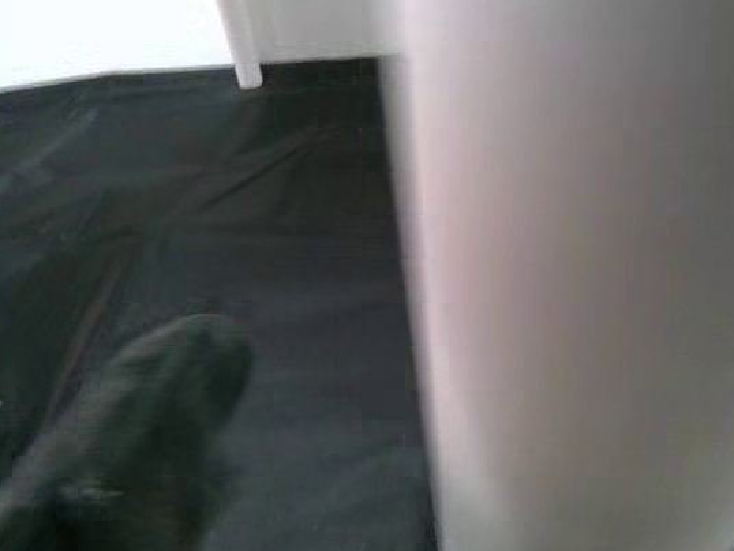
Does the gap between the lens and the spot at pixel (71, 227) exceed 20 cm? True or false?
true

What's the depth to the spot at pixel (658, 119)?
about 4.5 cm

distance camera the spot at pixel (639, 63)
about 4.0 cm

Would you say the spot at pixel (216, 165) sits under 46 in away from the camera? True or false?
true

